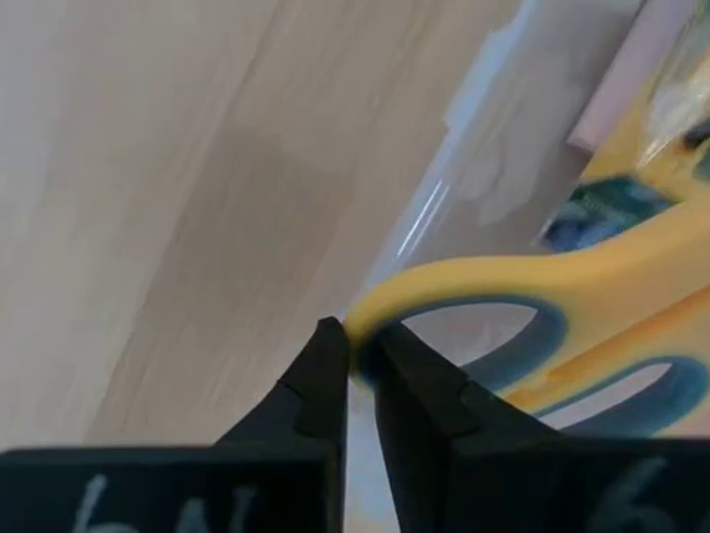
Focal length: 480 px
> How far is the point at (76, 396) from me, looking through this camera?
about 15.9cm
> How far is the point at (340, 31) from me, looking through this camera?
about 14.8cm
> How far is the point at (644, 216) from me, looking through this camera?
about 12.1cm
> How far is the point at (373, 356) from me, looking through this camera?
about 10.1cm
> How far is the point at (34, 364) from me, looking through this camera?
about 15.8cm
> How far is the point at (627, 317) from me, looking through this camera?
about 9.5cm
